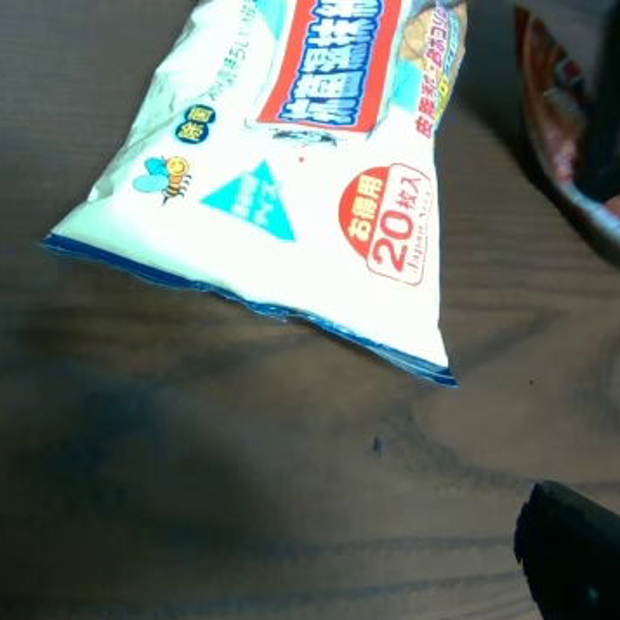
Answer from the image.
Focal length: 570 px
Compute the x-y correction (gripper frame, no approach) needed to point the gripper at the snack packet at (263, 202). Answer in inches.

right 0.3 inches, up 1.0 inches

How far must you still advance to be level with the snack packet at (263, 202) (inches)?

4.3 inches

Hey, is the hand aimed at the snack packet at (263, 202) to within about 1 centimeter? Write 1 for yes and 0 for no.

0

